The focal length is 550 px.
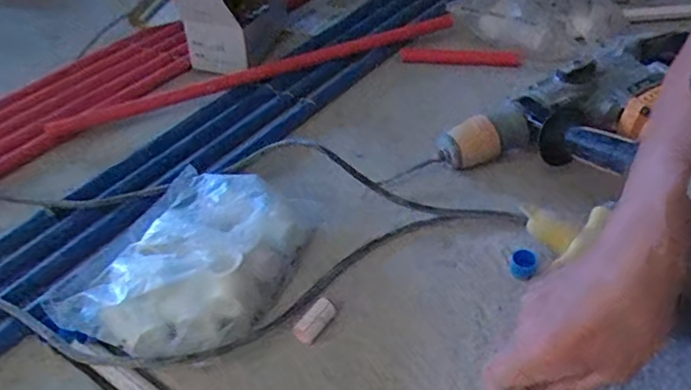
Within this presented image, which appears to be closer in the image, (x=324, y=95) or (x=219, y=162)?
(x=219, y=162)

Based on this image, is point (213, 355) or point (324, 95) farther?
point (324, 95)

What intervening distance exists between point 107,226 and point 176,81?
0.32 m

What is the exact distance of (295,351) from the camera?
1.576 ft

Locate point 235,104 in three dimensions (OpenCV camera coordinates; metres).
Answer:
(-0.154, -0.125, 0.770)

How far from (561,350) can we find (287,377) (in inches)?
8.76

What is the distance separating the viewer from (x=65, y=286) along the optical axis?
51.5 cm

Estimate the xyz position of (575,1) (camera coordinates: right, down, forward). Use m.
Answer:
(0.356, -0.299, 0.855)

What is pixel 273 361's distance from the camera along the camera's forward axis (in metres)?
0.47

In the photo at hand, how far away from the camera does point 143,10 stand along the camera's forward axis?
89.7cm

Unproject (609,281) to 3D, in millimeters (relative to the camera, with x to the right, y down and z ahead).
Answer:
(178, 58, 372)

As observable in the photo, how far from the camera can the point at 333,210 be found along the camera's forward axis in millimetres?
602

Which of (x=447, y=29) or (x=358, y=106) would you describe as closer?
(x=358, y=106)

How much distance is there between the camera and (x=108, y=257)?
53.2cm

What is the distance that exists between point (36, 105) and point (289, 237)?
45.0 cm

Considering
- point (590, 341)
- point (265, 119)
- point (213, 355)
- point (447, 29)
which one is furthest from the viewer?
point (447, 29)

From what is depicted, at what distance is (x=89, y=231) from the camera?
1.948 feet

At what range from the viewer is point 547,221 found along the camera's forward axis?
1.797 feet

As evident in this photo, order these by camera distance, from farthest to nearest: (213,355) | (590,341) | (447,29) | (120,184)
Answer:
(447,29), (120,184), (213,355), (590,341)

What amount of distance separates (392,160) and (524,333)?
0.34 meters

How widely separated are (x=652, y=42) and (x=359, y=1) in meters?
0.53

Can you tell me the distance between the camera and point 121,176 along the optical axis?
657mm

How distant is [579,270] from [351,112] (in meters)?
0.45
